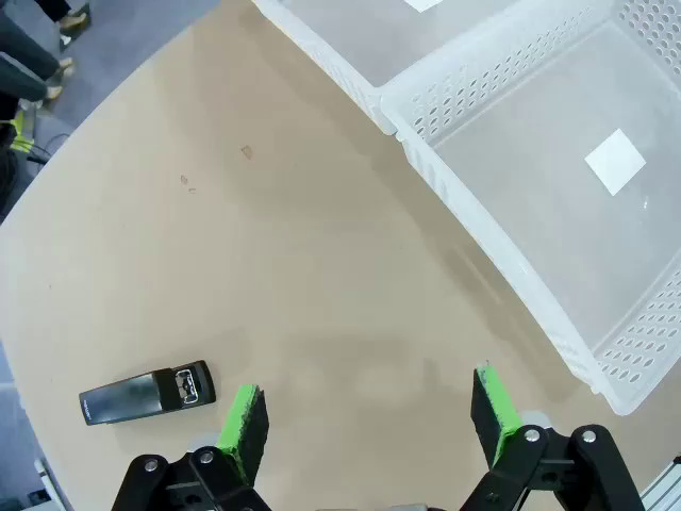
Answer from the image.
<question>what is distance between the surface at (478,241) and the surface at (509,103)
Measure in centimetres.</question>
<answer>12.0 centimetres.</answer>
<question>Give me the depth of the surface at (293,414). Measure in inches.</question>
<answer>10.2 inches.</answer>
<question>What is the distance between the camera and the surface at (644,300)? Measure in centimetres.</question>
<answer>22.6 centimetres.</answer>
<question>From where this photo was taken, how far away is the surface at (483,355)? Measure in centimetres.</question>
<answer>24.6 centimetres.</answer>
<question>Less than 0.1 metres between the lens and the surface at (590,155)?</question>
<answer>No.</answer>
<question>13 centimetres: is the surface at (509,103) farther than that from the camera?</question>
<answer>Yes.</answer>
